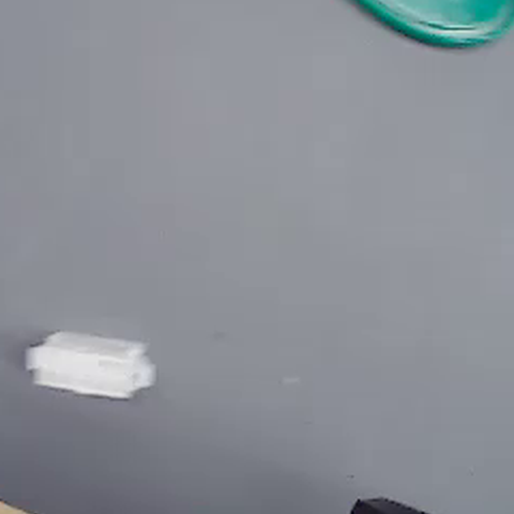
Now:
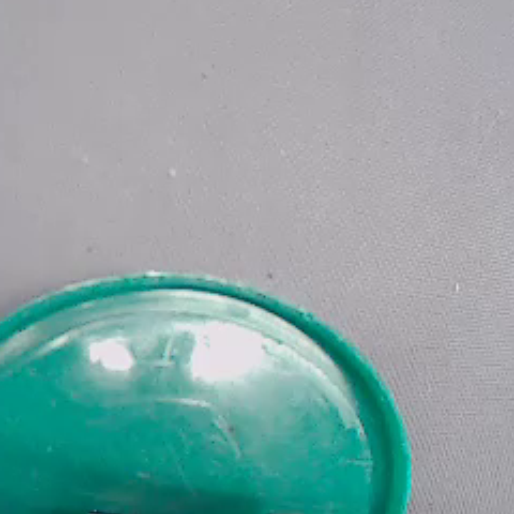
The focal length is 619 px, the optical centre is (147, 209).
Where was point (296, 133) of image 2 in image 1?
out of view
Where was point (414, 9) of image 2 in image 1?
out of view
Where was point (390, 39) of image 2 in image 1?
out of view
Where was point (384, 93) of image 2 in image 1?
out of view
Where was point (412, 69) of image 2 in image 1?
out of view
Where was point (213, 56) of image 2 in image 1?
out of view
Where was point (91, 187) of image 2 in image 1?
out of view
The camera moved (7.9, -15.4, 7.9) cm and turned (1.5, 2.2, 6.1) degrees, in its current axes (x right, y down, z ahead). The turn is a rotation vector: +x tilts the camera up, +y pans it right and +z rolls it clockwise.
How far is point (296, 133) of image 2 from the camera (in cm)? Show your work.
Match in image 1: out of view, so can't triangulate
Estimated depth: about 9.7 cm
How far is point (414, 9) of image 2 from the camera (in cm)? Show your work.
Match in image 1: out of view, so can't triangulate
Estimated depth: about 9.8 cm
